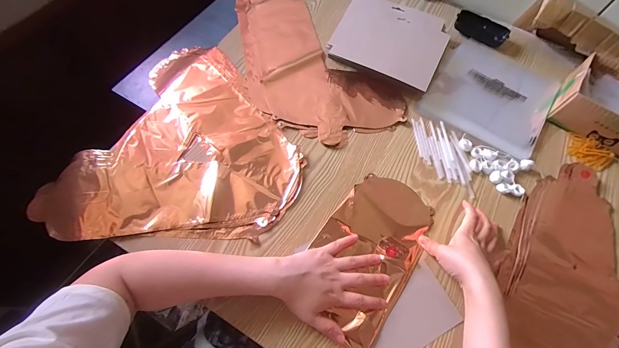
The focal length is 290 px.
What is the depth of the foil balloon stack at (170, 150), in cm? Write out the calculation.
Edges: (37, 190), (300, 188)
Actual size ≈ 44.6 cm
Apparent size = √((300 - 37)² + (190 - 188)²) = 263 px
Depth = focal length × actual size / apparent size = 290 × 44.6 / 263 = 49.2 cm
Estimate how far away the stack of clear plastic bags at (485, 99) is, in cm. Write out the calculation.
Edges: (437, 74), (544, 123)
Actual size ≈ 22.5 cm
Apparent size = √((544 - 437)² + (123 - 74)²) = 118 px
Depth = focal length × actual size / apparent size = 290 × 22.5 / 118 = 55.3 cm
